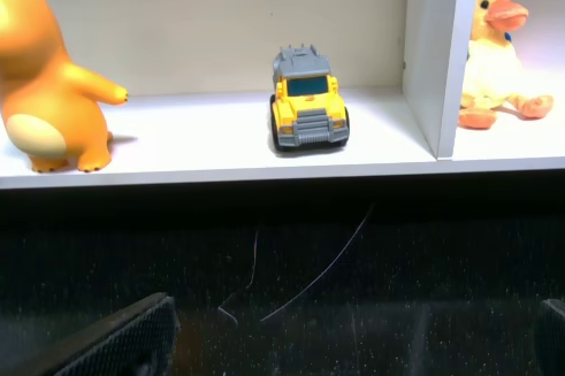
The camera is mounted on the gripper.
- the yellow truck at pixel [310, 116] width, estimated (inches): 2
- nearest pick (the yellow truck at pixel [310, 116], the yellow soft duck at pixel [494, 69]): yellow truck
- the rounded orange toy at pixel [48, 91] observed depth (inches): 11
